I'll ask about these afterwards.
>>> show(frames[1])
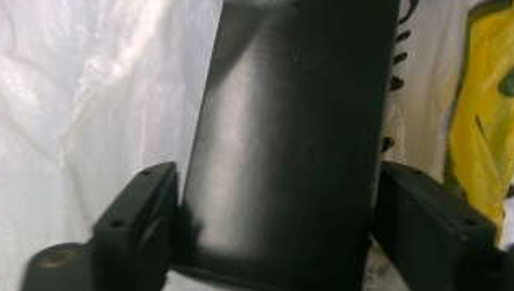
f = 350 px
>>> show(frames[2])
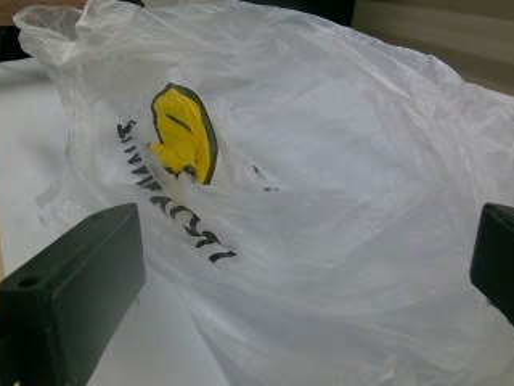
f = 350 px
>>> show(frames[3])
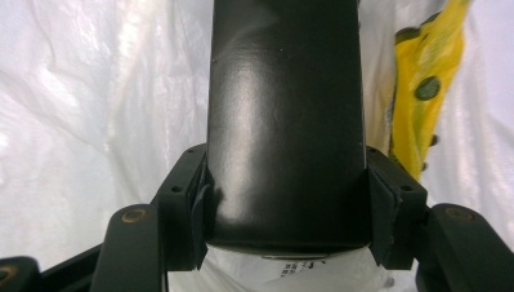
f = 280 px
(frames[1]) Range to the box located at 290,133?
3.5 inches
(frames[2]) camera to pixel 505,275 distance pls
3.0 inches
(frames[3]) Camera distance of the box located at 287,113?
3.6 inches
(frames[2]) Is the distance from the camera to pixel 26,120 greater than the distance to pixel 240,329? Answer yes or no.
yes
